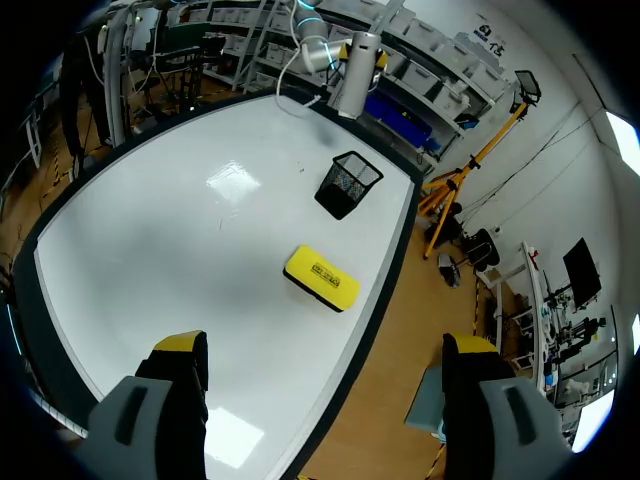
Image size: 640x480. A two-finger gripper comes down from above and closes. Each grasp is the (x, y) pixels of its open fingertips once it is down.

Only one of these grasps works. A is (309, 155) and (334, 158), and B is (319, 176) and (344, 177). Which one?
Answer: B

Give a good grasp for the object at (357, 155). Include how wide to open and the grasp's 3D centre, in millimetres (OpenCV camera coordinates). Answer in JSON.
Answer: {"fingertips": [[330, 164], [367, 196]], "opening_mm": 90, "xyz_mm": [42, -115, 361]}

